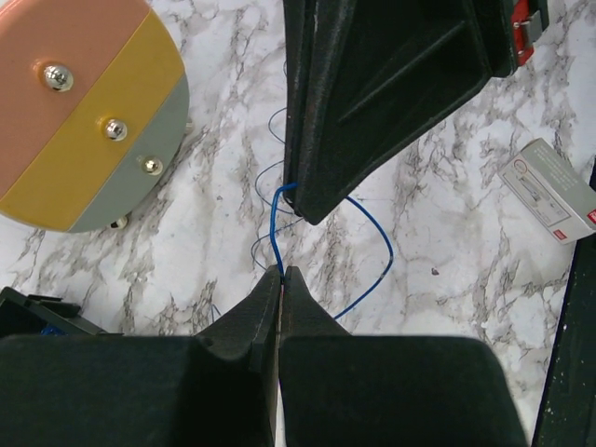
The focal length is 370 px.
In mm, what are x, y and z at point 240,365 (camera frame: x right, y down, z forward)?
(-8, 18, 48)

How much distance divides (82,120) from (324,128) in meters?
0.29

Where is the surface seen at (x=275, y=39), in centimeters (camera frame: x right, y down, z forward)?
(-3.8, -27.4, 52.7)

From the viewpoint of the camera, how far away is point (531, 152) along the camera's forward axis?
0.39 m

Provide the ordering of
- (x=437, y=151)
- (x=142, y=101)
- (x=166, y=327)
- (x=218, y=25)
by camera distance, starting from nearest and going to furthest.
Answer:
(x=142, y=101) < (x=166, y=327) < (x=437, y=151) < (x=218, y=25)

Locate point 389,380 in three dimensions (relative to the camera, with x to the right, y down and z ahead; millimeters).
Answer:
(8, 13, 31)

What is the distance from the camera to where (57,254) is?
464 mm

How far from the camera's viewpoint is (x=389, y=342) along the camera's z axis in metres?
0.03

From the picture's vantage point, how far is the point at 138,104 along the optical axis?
0.37 m

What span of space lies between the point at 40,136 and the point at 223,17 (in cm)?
36.3

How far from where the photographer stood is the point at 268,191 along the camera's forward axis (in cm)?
46.4

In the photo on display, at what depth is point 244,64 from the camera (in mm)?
519

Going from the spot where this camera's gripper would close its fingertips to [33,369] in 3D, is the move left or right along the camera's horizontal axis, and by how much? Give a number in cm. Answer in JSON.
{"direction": "left", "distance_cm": 1.7}

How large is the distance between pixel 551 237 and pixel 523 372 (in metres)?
0.16

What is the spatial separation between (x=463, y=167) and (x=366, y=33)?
386 millimetres

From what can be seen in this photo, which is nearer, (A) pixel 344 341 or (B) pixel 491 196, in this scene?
(A) pixel 344 341

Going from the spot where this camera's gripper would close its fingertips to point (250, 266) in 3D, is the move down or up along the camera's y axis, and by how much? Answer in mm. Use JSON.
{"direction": "down", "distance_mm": 28}

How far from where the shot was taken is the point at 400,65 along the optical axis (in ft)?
0.39

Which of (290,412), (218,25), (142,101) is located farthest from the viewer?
(218,25)

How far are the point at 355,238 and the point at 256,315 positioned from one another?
0.35m

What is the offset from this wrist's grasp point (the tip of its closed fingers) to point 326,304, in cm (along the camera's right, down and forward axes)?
(3.6, 6.9, 27.1)

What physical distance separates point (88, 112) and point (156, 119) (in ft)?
0.29

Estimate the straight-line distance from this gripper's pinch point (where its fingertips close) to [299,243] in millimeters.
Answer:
293

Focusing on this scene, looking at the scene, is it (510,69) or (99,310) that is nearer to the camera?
(510,69)

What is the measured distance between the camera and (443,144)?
1.514 ft

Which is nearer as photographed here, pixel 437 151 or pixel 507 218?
pixel 507 218

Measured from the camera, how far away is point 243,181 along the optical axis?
47.1 cm
